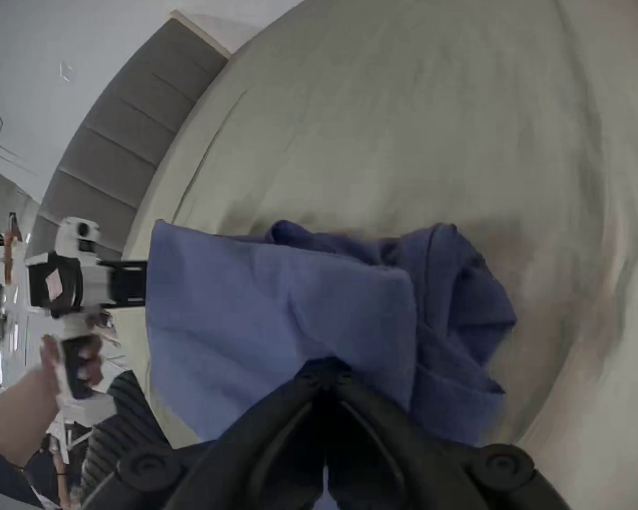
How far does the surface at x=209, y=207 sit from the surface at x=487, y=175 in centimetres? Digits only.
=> 28.7
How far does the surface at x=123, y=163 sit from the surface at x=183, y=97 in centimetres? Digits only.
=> 35.5
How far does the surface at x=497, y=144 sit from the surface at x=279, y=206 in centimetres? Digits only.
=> 15.9
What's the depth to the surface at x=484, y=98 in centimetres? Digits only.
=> 12.0
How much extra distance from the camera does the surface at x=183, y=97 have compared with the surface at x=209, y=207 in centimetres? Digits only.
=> 50.2
